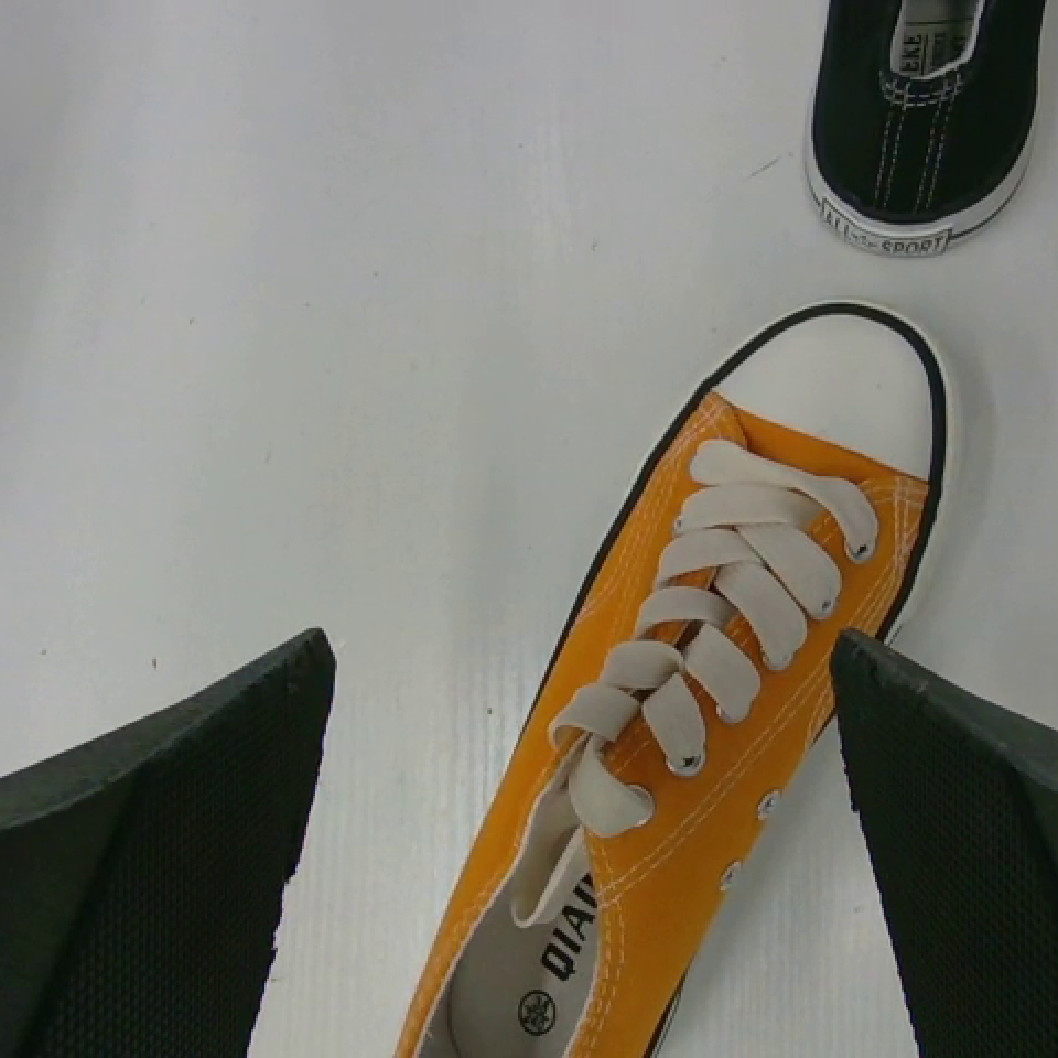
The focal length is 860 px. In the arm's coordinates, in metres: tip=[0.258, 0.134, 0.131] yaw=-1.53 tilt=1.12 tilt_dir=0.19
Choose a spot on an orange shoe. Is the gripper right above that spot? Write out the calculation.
Orange shoe: at (772, 530)
Where the gripper would land: (650, 673)
Offset right in the picture ≈ 0.028 m
Offset up in the picture ≈ 0.034 m
Picture right, in the arm's axes = (cos(yaw), sin(yaw)) = (cos(-1.53), sin(-1.53)) = (0.041, -0.999)
Picture up, in the arm's axes = (-sin(yaw), cos(yaw)) = (0.999, 0.041)
Move = offset right * picture right + offset up * picture up = 0.028 * (0.041, -0.999) + 0.034 * (0.999, 0.041) = (0.035, -0.027) m
New position = tip + move = (0.258, 0.134) + (0.035, -0.027) = (0.293, 0.107) m
Distance to move = sqrt(0.035^2 + (-0.027)^2) = 0.044 m
Lined up (within 0.02 m)? 0.044 >= 0.02, so no
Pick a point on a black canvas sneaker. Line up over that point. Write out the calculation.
Black canvas sneaker: at (929, 82)
Where the gripper would land: (650, 673)
Offset right in the picture ≈ 0.072 m
Offset up in the picture ≈ 0.131 m
Picture right, in the arm's axes = (cos(yaw), sin(yaw)) = (cos(-1.53), sin(-1.53)) = (0.041, -0.999)
Picture up, in the arm's axes = (-sin(yaw), cos(yaw)) = (0.999, 0.041)
Move = offset right * picture right + offset up * picture up = 0.072 * (0.041, -0.999) + 0.131 * (0.999, 0.041) = (0.134, -0.067) m
New position = tip + move = (0.258, 0.134) + (0.134, -0.067) = (0.392, 0.067) m
Distance to move = sqrt(0.134^2 + (-0.067)^2) = 0.150 m
Lined up to begin with (within 0.02 m)? 0.150 >= 0.02, so no
